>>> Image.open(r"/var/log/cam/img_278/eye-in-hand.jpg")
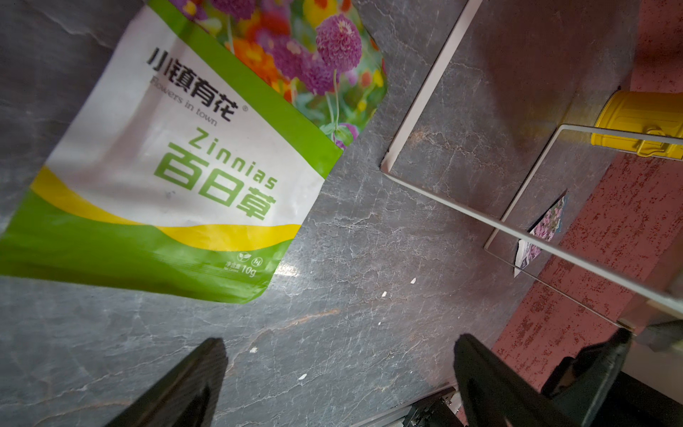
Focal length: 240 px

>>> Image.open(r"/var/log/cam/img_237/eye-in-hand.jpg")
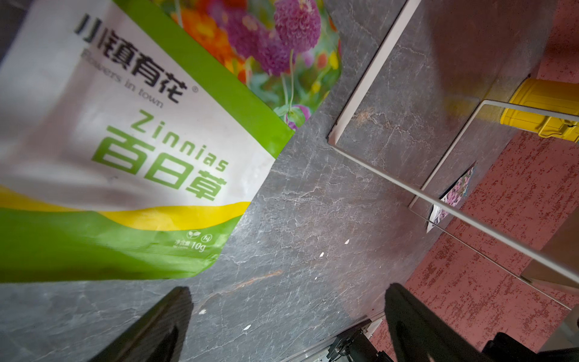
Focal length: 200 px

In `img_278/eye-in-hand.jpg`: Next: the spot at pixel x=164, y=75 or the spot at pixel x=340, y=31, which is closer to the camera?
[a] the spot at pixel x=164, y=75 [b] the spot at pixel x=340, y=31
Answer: [a] the spot at pixel x=164, y=75
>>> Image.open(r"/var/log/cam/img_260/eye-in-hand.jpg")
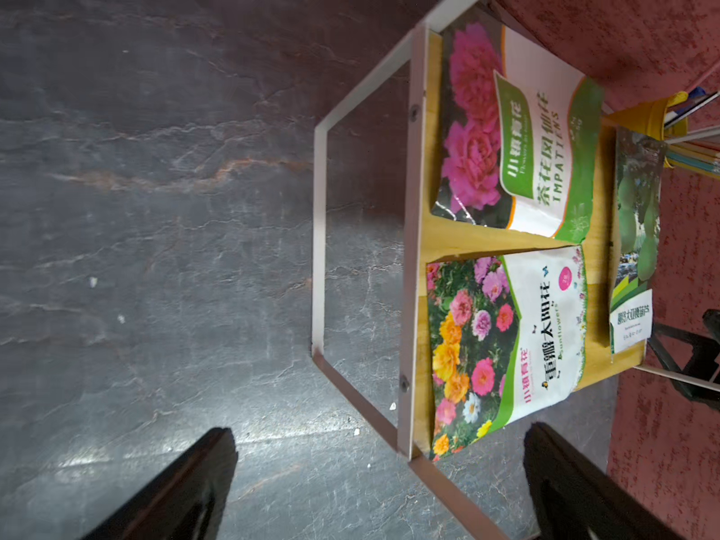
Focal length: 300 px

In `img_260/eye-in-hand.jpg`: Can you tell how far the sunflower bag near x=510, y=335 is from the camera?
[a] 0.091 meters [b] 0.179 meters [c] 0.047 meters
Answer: [b] 0.179 meters
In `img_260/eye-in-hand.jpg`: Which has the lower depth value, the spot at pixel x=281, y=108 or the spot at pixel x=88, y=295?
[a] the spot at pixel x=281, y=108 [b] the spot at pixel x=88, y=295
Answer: [b] the spot at pixel x=88, y=295
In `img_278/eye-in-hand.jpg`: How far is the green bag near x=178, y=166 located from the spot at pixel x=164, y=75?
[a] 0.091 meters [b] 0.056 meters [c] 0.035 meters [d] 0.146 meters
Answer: [c] 0.035 meters
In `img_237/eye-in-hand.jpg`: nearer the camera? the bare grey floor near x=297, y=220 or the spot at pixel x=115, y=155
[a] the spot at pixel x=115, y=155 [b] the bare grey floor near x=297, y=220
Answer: [a] the spot at pixel x=115, y=155
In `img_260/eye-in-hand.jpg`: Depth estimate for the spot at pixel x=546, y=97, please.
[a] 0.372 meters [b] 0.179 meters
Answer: [b] 0.179 meters
